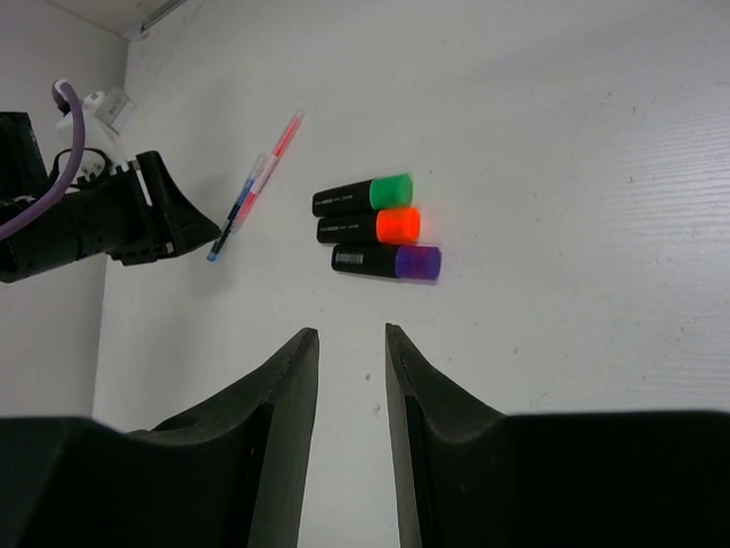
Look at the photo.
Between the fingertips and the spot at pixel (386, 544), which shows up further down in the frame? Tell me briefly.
The spot at pixel (386, 544) is further down in the frame.
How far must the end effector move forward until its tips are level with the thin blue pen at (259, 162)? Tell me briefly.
13.2 inches in the pointing direction.
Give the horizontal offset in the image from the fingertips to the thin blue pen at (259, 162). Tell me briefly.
Approximately 4.4 inches to the left.
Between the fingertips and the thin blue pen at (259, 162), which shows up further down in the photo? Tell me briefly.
The fingertips are further down in the photo.
